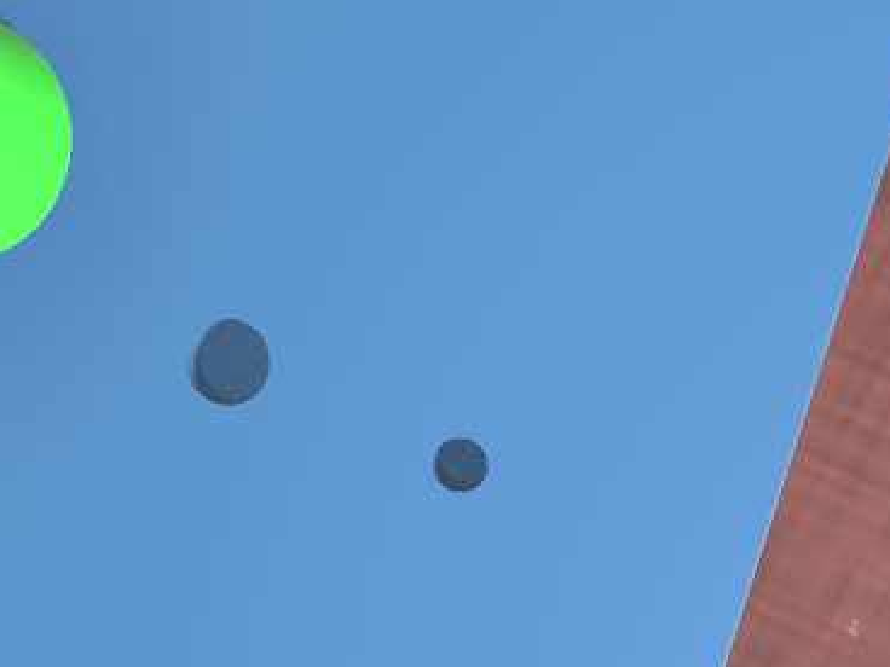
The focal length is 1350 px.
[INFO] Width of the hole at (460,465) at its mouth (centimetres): 0.8
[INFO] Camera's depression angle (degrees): 83
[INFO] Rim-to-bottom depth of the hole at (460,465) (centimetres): 0.9
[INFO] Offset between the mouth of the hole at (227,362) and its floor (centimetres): 0.7
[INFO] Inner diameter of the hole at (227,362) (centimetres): 1.4
